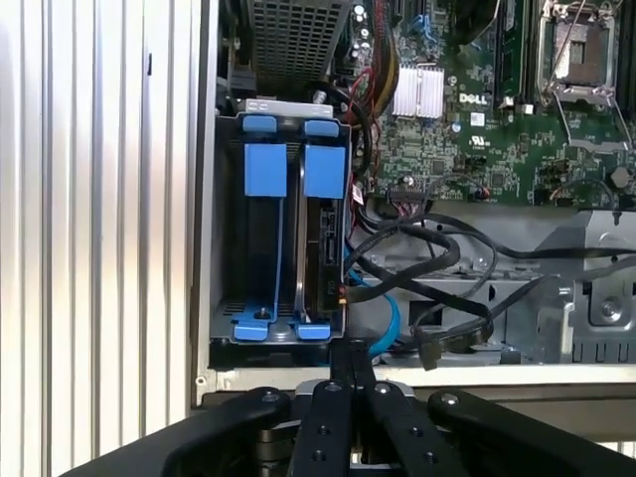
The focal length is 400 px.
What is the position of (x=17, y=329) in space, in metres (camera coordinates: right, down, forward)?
(-0.249, 0.071, 0.323)

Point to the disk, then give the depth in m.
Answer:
(324, 249), 0.206 m

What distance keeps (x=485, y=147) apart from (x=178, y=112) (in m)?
0.274

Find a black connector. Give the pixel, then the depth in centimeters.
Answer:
[428,350], 17.5 centimeters

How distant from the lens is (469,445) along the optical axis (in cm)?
9.7

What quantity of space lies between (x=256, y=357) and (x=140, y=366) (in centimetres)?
19.7

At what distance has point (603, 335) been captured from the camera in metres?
0.286

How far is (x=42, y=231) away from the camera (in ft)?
1.061

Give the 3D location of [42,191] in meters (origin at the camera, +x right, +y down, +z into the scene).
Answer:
(-0.228, -0.043, 0.323)

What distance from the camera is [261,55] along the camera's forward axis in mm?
255

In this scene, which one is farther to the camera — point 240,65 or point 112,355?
point 112,355

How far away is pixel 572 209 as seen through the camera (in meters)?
0.377

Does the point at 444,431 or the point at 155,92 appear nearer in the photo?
the point at 444,431

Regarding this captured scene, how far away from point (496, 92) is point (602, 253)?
0.165m

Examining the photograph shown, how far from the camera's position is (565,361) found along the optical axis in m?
0.218

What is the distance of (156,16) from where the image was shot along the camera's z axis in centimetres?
33.5

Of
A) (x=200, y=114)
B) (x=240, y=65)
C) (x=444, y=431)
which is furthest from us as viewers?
(x=240, y=65)

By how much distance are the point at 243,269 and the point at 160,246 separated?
0.246 feet

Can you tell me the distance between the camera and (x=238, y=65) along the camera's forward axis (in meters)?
0.218

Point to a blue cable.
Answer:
(395, 320)
